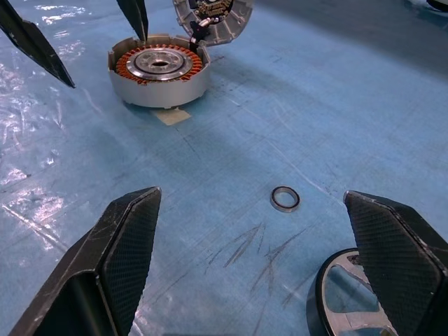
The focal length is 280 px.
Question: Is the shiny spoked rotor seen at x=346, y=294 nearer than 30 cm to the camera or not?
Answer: yes

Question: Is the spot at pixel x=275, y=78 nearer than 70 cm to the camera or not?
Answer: yes

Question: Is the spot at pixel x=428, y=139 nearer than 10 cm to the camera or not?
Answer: no

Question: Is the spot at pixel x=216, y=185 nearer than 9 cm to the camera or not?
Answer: no

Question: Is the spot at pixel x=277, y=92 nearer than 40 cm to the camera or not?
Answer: yes

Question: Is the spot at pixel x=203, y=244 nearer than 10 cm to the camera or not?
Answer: no

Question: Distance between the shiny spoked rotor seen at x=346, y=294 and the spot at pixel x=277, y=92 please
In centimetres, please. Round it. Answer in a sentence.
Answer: The actual distance between the shiny spoked rotor seen at x=346, y=294 and the spot at pixel x=277, y=92 is close to 20 cm.

